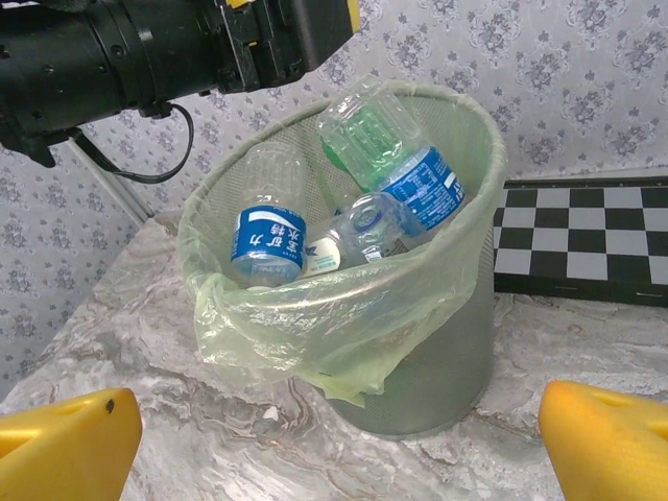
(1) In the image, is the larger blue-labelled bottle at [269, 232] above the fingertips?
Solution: yes
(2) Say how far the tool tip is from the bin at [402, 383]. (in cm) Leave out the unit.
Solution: 25.4
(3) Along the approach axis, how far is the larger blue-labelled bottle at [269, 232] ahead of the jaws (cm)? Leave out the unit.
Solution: 24.2
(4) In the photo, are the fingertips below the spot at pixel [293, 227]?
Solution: yes
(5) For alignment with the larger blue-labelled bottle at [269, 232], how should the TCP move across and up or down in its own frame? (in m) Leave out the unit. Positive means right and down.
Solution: [-0.054, 0.058]
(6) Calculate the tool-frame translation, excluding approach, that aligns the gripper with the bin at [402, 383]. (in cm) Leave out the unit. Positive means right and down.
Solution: [5.4, 16.7]
